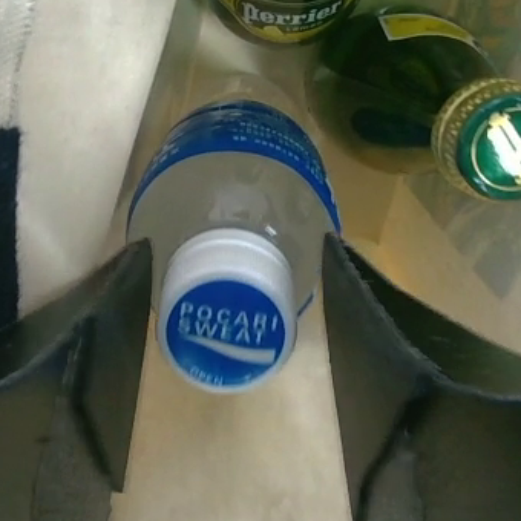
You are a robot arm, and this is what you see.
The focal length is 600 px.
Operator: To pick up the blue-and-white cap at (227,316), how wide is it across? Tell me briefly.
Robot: That'd be about 2.8cm.
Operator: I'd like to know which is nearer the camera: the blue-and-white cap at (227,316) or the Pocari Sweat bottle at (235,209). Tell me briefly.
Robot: The nearer one is the blue-and-white cap.
